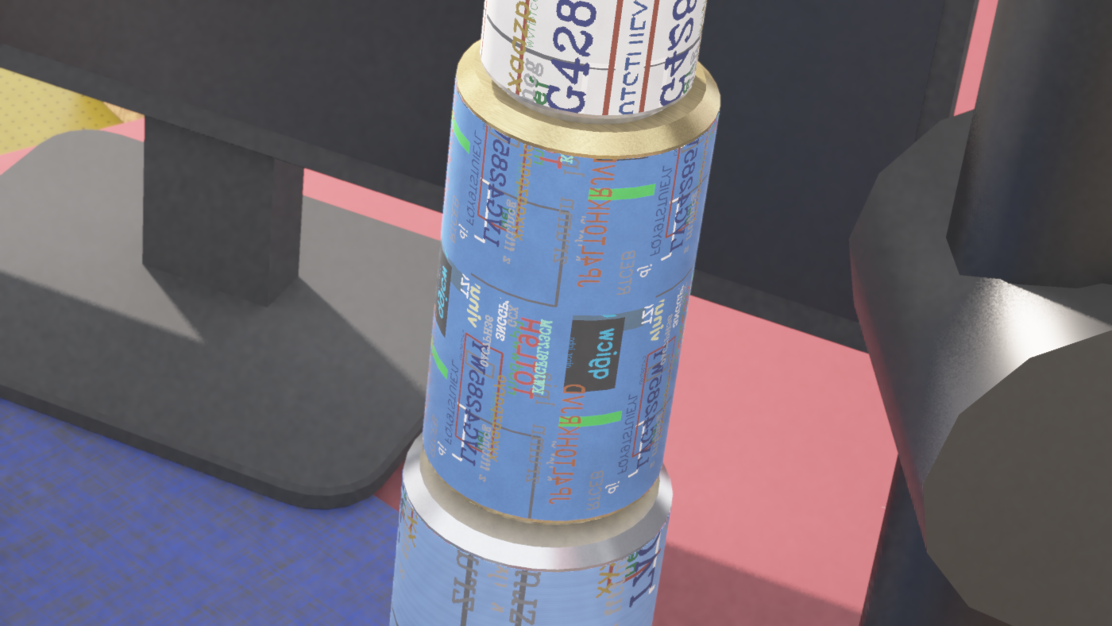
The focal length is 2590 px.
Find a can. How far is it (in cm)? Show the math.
Position in the image: (561, 299)
Opposite edges: (437, 275), (689, 300)
Span in the image = sqrt((689 - 437)**2 + (300 - 275)**2) = 253 px
Actual span ~ 6.5 cm
Distance from the camera = focal length * actual span / span in the image = 2590 * 6.5 / 253 = 66.5 cm
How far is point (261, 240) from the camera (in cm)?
97.3
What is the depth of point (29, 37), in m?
0.956
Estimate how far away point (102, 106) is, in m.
2.872
